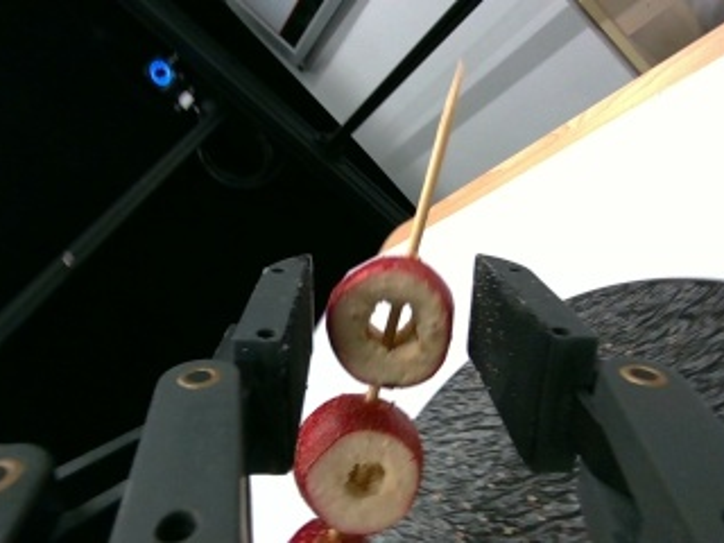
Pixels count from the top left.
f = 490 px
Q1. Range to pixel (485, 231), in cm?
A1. Pixel (485, 231) sits about 40.8 cm away.

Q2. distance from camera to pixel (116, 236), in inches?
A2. Somewhere near 48.5 in.

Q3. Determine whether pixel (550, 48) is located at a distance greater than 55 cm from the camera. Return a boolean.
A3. True

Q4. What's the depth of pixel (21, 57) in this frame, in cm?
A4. The depth is 121.5 cm.

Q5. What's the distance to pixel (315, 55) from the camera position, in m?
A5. Estimated at 1.610 m.

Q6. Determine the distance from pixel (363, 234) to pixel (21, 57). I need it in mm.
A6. About 1061 mm.

